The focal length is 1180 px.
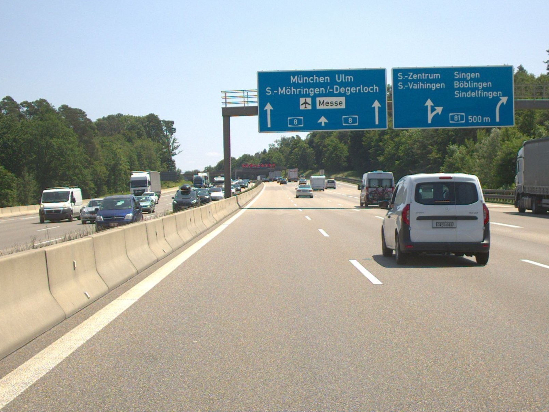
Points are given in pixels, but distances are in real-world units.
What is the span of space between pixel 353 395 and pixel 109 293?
8.16 metres

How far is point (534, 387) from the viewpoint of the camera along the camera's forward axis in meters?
8.95

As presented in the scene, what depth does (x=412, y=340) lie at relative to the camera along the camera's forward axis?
11.7 m

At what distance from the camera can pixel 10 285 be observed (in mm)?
11240

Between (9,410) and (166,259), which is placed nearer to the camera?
(9,410)

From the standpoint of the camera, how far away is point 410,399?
8475mm

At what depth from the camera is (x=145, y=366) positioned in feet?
32.9

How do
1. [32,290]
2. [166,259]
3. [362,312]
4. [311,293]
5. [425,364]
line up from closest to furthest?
1. [425,364]
2. [32,290]
3. [362,312]
4. [311,293]
5. [166,259]

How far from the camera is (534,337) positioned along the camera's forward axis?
11.9 m

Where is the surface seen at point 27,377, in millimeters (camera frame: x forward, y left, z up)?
(9363, 1959, -1355)

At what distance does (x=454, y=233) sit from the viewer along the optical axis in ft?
69.8

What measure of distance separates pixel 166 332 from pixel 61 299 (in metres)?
1.71

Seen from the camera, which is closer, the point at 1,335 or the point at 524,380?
the point at 524,380

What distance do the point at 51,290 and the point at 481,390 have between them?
5.87m

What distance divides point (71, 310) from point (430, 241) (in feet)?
30.8

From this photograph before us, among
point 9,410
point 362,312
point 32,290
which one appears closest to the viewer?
point 9,410

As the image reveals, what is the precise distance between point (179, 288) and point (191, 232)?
46.1 ft

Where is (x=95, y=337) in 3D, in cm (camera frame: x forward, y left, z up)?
(1178, 179, -131)

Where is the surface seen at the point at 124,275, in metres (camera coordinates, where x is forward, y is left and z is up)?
(17.95, 2.29, -1.06)

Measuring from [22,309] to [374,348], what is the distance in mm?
3448

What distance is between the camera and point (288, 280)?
18.9 meters

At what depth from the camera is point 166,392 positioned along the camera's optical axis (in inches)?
342

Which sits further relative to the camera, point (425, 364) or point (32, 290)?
point (32, 290)
